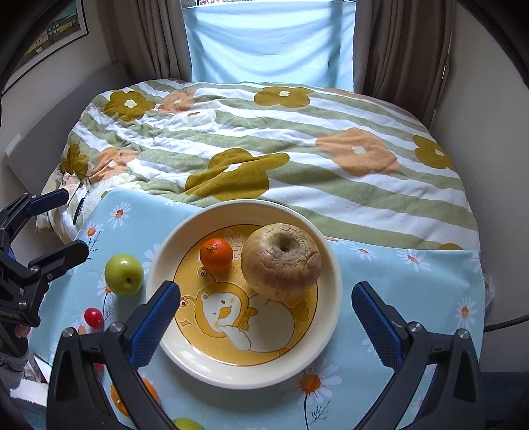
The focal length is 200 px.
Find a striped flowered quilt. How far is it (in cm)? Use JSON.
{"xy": [351, 161], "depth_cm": 55.5}
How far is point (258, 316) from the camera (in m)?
0.195
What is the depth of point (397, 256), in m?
0.233
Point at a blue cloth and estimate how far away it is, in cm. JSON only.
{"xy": [353, 376], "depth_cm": 15.5}
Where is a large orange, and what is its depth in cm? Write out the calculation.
Position in the image: (215, 251)
Opposite edges: (213, 238), (219, 271)
Apparent size = √((219 − 213)² + (271 − 238)²) = 34 px
Real size ≈ 3.5 cm
Depth = focal length × real size ÷ apparent size = 200 × 3.5 ÷ 34 = 20.6 cm
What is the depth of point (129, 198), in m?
0.306
